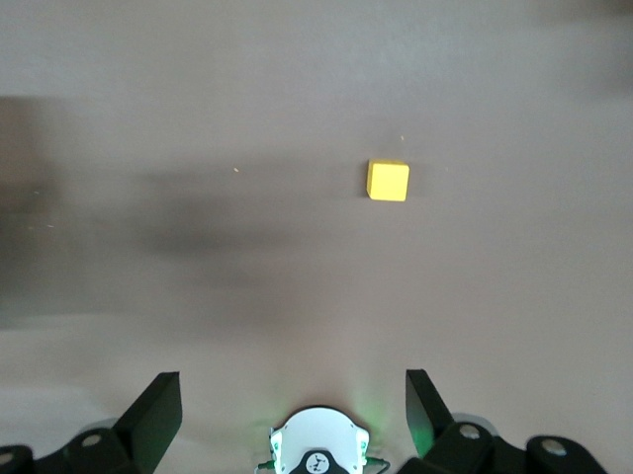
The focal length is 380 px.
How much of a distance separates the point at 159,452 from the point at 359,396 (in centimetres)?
63.2

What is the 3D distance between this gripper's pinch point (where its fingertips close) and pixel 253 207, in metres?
0.443

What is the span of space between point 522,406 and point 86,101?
89.0 cm

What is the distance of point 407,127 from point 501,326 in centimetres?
37.6

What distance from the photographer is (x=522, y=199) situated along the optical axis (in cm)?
57.3

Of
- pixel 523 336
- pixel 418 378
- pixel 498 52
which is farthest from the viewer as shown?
pixel 523 336

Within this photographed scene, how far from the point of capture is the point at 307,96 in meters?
0.528

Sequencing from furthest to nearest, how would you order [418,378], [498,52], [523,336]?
[523,336] → [498,52] → [418,378]

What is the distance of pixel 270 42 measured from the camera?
1.656ft

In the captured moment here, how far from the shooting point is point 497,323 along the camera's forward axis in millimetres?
648

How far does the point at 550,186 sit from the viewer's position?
0.564 m

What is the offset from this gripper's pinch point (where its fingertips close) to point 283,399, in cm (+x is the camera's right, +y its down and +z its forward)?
(-5.6, 24.1, 54.9)

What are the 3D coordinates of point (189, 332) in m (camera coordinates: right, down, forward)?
(-0.226, 0.164, 0.665)

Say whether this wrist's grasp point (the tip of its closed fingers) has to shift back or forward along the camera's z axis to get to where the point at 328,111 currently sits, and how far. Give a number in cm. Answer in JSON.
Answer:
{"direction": "forward", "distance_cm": 37.0}

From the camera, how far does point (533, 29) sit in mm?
493

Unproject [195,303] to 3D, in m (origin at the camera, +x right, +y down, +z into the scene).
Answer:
(-0.208, 0.110, 0.644)

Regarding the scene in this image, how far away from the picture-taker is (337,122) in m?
0.540

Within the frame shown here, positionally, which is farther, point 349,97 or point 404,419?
point 404,419

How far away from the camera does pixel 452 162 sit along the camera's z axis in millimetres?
556

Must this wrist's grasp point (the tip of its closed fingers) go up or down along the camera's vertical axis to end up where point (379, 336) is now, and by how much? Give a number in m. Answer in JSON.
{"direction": "down", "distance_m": 0.109}

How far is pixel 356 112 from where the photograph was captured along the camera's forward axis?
53.4cm

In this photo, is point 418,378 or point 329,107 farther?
point 329,107

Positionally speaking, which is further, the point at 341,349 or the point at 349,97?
the point at 341,349

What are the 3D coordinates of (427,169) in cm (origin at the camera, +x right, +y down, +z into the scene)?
(15.9, -10.2, 56.0)

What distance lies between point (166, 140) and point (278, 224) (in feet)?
0.665

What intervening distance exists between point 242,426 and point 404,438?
1.034 ft

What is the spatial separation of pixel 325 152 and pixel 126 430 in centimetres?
48.2
